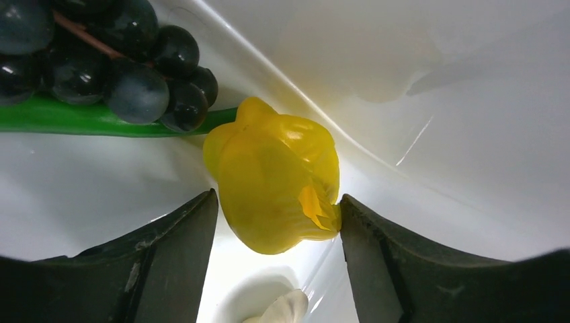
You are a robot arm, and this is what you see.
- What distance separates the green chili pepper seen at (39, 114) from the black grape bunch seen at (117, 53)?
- Around 0.033 metres
